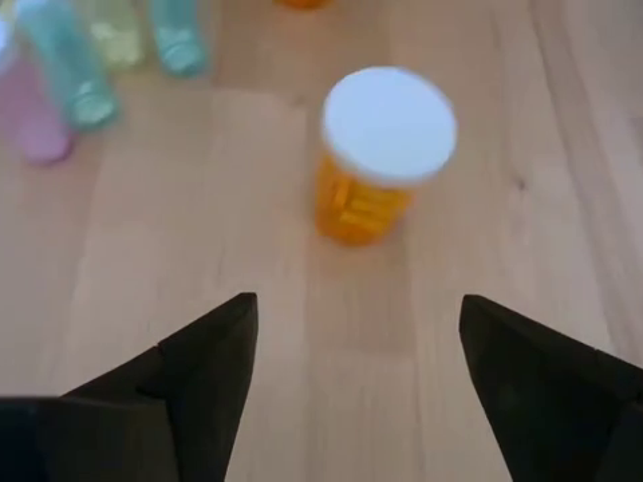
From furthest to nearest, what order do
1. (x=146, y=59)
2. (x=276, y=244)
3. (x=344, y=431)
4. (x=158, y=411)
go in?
(x=146, y=59) → (x=276, y=244) → (x=344, y=431) → (x=158, y=411)

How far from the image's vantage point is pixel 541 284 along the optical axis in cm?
20.5

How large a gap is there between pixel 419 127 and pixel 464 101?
4.37 inches

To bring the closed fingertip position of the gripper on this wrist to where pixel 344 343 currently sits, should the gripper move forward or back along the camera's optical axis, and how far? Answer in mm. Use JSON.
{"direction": "forward", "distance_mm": 71}

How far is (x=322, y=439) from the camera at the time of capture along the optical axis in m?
0.166

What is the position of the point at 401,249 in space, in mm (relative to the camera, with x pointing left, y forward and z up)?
(-37, 200, -4)

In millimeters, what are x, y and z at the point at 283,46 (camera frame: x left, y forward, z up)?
(21, 236, 106)

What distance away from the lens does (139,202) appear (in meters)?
0.191

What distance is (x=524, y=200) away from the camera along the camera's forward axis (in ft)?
0.726

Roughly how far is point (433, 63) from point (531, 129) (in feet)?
0.216

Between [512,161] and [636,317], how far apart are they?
96mm

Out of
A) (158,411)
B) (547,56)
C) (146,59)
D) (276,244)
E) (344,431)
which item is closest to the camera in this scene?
(158,411)

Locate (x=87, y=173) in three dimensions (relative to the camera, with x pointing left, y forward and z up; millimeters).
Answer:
(105, 193, 30)

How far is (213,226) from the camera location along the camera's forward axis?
0.629 feet

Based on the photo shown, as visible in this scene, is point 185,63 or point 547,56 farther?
point 547,56

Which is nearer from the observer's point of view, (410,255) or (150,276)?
(150,276)

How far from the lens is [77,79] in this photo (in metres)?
0.196

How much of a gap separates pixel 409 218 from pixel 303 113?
0.250ft

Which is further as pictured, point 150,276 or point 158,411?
point 150,276

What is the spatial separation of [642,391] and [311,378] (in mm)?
127

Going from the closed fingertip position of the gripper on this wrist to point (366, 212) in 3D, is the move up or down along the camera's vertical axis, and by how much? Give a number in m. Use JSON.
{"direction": "up", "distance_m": 0.031}

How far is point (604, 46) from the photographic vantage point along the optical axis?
0.276 m

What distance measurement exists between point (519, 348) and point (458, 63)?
0.215 m

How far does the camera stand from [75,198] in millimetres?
188

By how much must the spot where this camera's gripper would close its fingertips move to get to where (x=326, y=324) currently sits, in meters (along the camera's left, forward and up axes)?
(0.007, 0.073, -0.015)

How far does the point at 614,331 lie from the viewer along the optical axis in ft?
0.660

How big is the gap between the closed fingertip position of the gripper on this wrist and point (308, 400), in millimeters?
76
